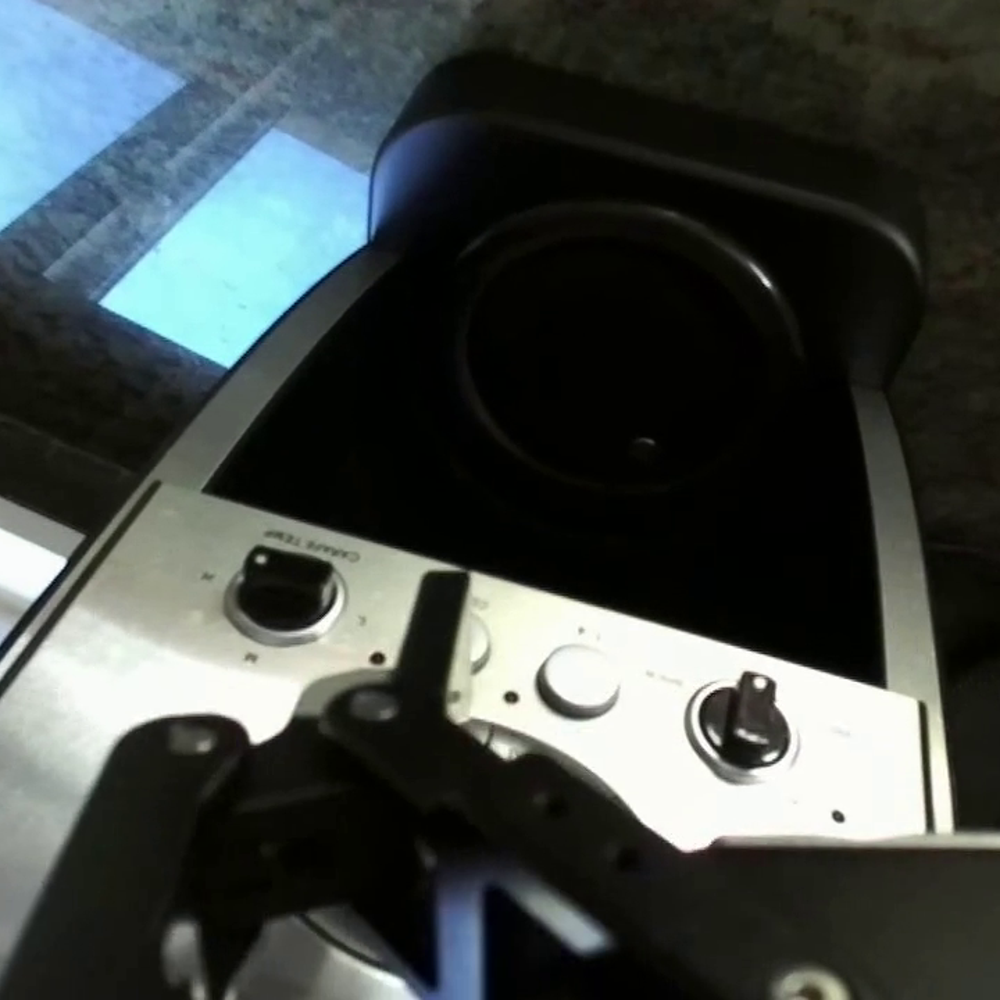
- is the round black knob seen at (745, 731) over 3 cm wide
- nope
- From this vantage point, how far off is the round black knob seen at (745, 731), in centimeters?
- about 16.7 cm
